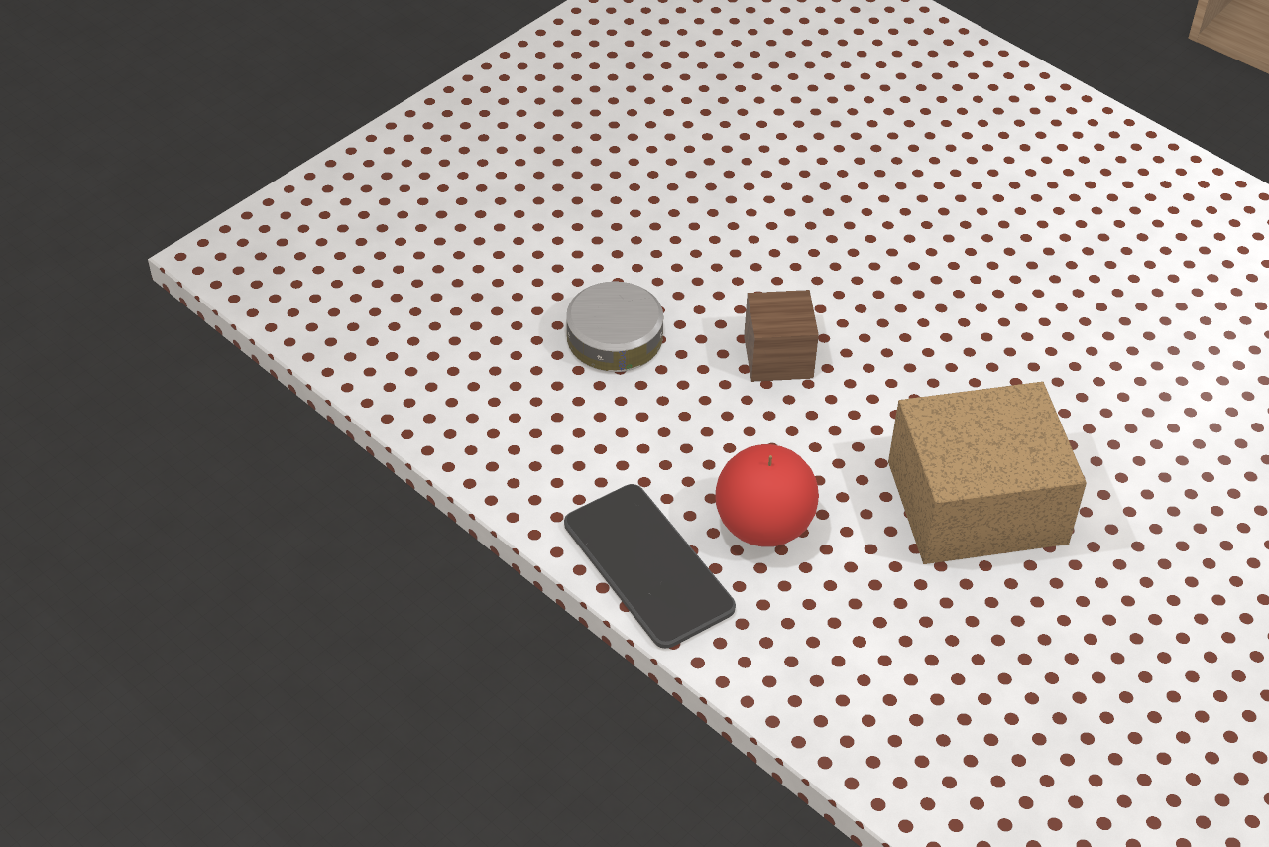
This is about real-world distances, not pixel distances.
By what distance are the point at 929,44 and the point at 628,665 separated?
2.807 feet

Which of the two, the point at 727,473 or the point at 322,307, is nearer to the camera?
the point at 727,473

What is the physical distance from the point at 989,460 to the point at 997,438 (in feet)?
0.081

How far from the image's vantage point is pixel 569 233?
6.175ft

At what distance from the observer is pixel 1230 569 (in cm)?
163.3

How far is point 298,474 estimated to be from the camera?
267.4 cm

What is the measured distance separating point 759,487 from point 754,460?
2.5 centimetres

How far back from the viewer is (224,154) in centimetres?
309.1

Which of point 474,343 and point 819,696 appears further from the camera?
point 474,343

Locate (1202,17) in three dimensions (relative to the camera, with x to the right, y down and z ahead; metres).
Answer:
(0.918, -0.657, 3.269)

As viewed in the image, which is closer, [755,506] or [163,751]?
[755,506]

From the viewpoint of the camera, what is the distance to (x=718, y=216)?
1.900 m

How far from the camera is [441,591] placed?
8.367ft

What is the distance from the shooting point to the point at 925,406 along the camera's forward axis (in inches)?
64.49

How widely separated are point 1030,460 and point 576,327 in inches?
16.16

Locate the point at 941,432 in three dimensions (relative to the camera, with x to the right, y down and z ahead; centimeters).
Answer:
(24.6, 0.8, 161.9)

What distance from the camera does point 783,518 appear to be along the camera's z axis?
5.222 feet

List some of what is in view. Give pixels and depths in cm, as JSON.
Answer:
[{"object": "can", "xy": [615, 326], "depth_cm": 175.5}, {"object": "phone", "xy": [649, 565], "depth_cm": 161.7}]
